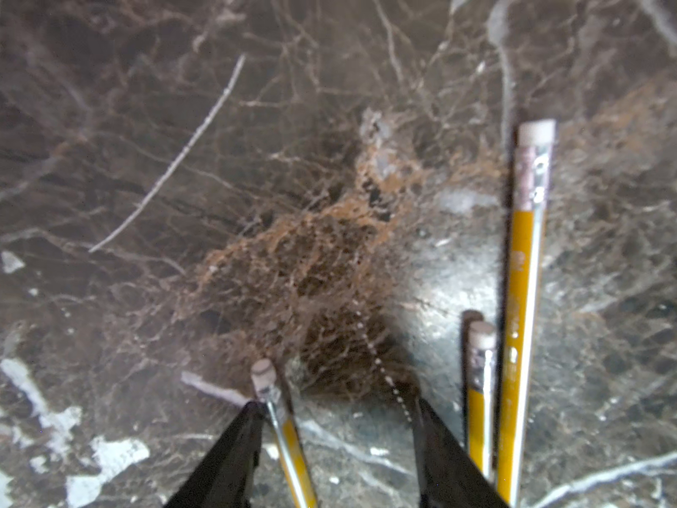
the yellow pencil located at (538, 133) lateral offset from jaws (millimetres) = right: 47
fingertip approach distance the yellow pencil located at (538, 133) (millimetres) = 8
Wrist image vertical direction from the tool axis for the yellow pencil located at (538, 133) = up
